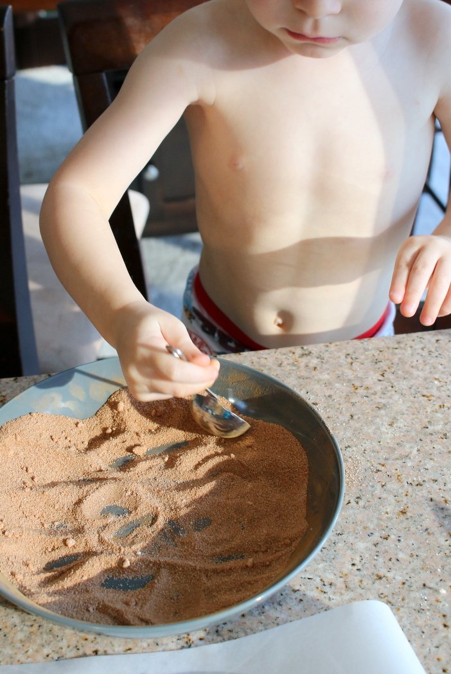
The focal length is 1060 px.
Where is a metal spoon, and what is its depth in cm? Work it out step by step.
Location: (213, 410)
Opposite edges: (166, 346), (234, 436)
Size in pixels = sqrt((234 - 166)^2 + (436 - 346)^2) = 113 px
Physical size ≈ 9.0 cm
Depth = focal length * physical size / size in pixels = 1060 * 9.0 / 113 = 84.4 cm
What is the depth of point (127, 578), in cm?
73.5
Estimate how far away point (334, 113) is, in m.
0.98
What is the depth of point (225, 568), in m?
0.74
